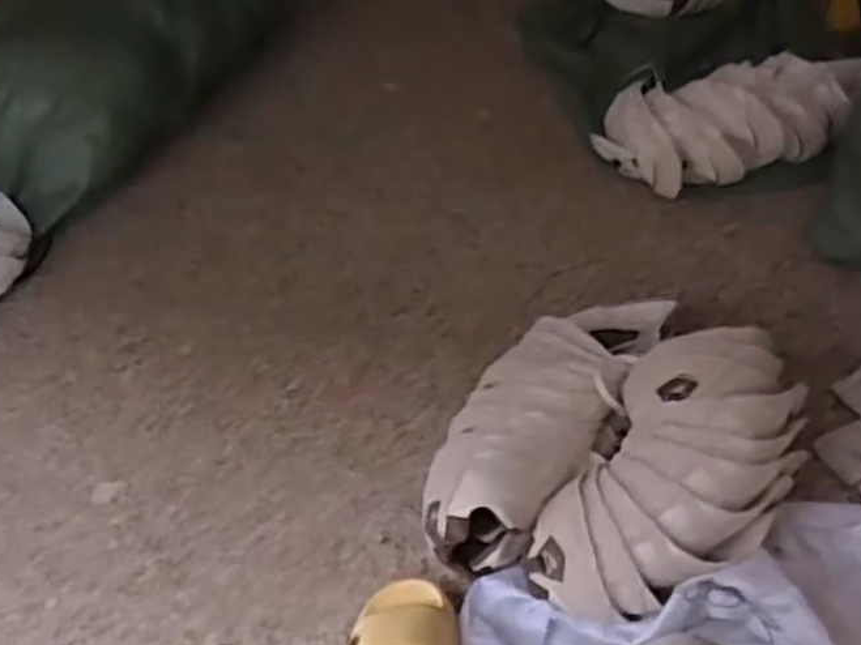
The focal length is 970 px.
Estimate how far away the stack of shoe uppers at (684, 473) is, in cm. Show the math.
Edge pixels: (764, 330), (584, 617)
Real size ≈ 34.0 cm
Size in the image = sqrt((764 - 584)^2 + (617 - 330)^2) = 339 px
Depth = focal length * real size / size in the image = 970 * 34.0 / 339 = 97.3 cm
